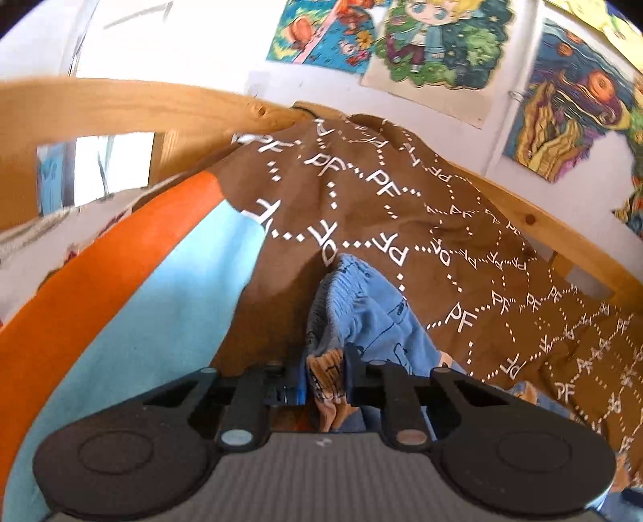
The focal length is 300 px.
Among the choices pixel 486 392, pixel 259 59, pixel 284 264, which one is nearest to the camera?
pixel 486 392

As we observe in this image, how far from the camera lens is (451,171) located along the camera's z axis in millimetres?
395

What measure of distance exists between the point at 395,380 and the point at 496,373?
0.252m

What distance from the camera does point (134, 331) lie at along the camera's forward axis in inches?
3.82

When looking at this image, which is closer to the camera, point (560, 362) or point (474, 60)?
point (560, 362)

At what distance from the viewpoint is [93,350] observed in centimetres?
8.4

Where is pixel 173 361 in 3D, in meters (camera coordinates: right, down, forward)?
(-0.059, 0.031, 0.101)

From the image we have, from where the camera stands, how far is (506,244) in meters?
0.386

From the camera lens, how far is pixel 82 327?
0.277 ft

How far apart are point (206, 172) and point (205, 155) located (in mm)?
206

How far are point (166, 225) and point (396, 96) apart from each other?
1.818 ft

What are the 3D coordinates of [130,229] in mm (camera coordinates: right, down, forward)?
(-87, -23, 112)

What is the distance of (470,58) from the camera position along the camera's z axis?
0.416 meters

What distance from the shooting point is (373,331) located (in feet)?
0.545

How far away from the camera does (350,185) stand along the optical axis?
0.243 meters

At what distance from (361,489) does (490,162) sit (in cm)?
60.4

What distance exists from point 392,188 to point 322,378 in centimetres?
21.7

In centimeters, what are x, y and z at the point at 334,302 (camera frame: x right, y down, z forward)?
(0.4, 1.1, 14.9)

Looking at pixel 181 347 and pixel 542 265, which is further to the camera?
pixel 542 265

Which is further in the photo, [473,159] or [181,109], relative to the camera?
[473,159]

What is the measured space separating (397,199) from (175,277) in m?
0.223

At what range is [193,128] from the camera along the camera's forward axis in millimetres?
280

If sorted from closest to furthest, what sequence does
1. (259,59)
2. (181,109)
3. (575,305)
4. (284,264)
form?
(284,264) < (181,109) < (575,305) < (259,59)
